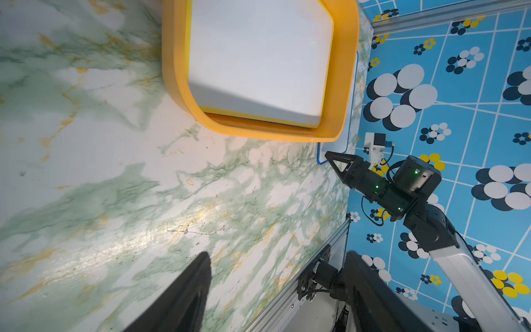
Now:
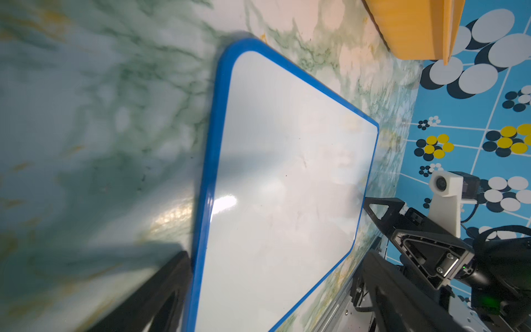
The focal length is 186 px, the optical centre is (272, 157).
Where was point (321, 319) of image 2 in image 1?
[263, 308]
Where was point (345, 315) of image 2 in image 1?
[291, 307]
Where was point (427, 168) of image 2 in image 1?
hidden
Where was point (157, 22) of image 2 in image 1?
[125, 205]
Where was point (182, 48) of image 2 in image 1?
[137, 207]
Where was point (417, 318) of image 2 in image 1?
on the gripper
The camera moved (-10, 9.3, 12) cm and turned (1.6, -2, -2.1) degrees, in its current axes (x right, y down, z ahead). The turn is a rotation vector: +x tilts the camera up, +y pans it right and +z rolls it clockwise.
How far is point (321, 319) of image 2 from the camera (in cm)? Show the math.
Same point in image 1: (263, 308)
Lens distortion: small, but non-square pixels can throw off triangulation
Estimated depth: about 30.1 cm
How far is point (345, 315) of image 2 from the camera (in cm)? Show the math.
Same point in image 1: (291, 307)
Lens distortion: small, but non-square pixels can throw off triangulation
Estimated depth: about 39.4 cm
